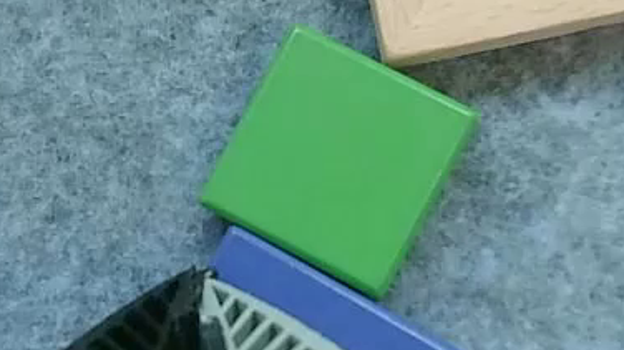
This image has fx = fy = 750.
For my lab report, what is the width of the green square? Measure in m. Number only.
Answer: 0.034
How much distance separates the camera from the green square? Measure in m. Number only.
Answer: 0.125
